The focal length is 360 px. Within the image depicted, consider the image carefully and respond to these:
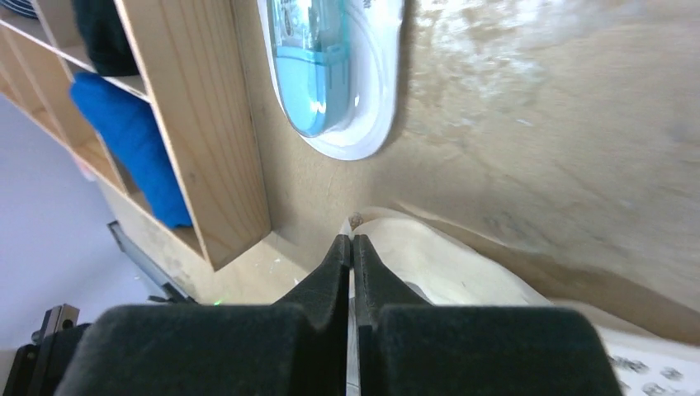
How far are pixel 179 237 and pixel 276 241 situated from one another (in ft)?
0.212

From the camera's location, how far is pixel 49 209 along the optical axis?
582 mm

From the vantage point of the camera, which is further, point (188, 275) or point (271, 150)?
point (188, 275)

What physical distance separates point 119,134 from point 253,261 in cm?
14.8

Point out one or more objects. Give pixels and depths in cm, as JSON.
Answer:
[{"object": "wooden compartment tray", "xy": [210, 124], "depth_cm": 18.1}, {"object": "blue-and-white plastic case", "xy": [334, 74], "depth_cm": 13.2}]

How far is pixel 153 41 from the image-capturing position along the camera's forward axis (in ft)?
0.473

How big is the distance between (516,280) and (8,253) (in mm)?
754

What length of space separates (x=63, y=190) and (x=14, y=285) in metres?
0.179

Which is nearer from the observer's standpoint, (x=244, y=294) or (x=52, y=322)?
(x=52, y=322)

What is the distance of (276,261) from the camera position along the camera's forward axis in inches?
11.00

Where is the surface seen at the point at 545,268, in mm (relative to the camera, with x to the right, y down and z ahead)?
(69, 24, 131)

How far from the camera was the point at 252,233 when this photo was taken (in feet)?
0.784

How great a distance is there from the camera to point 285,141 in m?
0.194

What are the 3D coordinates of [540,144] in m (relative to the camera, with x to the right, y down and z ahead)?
(0.057, -0.018, 0.111)

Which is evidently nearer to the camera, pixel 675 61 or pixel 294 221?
pixel 675 61

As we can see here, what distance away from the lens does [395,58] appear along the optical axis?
0.402ft

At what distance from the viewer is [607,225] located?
0.110m

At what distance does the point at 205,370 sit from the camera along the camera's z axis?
0.102 feet
